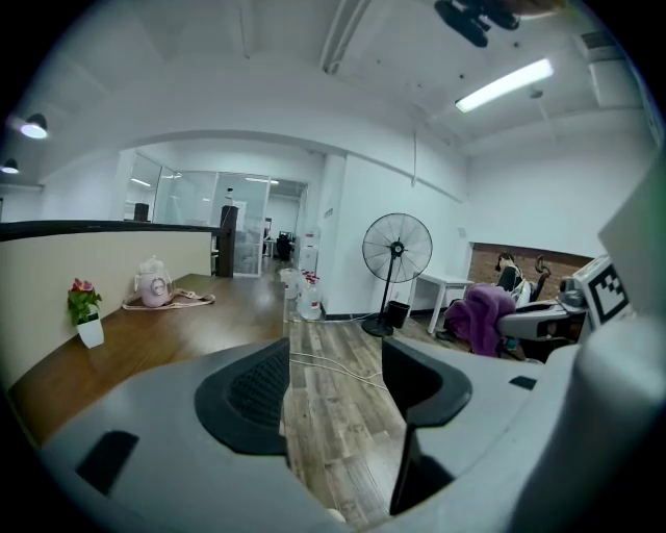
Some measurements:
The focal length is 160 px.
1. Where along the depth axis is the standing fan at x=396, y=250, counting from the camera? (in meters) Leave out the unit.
1.67
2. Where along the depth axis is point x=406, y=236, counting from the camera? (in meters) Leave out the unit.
1.66
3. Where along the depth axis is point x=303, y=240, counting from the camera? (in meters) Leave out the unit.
2.96
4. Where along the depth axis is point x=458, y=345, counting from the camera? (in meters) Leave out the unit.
1.61
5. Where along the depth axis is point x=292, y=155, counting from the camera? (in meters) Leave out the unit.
3.25
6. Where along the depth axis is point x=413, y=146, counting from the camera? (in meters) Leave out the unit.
1.94
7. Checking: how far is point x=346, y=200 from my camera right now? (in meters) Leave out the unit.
1.82
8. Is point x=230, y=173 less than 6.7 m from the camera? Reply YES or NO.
YES
